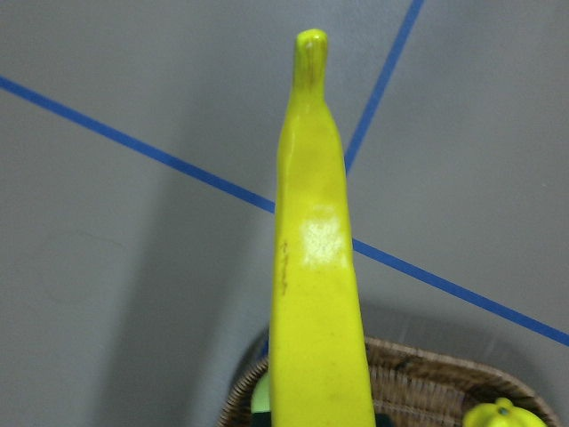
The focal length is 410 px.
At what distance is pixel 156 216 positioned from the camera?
1.280 ft

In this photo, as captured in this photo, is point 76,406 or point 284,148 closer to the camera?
point 284,148

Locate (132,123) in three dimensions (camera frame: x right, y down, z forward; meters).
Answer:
(-0.145, -0.084, 0.389)

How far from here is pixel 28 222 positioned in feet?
1.29

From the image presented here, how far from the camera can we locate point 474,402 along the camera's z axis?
14.74 inches

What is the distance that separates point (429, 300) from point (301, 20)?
287 mm

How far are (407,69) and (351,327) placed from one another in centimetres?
30.4

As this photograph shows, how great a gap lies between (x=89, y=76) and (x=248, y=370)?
31.6cm

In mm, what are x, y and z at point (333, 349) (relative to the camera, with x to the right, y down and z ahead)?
(17, 48, 142)

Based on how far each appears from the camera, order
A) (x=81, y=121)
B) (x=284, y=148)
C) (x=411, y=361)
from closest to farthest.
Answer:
(x=284, y=148)
(x=411, y=361)
(x=81, y=121)

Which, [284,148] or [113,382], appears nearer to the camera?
[284,148]

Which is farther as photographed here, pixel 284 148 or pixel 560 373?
pixel 560 373

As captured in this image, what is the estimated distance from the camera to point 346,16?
1.248 feet

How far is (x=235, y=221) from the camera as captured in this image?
15.27 inches

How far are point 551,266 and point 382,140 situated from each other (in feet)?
0.64

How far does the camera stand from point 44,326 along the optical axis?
1.296ft

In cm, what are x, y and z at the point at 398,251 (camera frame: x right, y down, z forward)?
(10.7, 3.7, 38.3)

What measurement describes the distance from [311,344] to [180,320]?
0.28 metres

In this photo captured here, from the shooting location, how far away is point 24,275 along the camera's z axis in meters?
0.40

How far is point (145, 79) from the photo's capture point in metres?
0.39

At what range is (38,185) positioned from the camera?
39.3 centimetres

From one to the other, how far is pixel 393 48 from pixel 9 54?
0.36 metres

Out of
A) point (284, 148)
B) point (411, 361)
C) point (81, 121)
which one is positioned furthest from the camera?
point (81, 121)
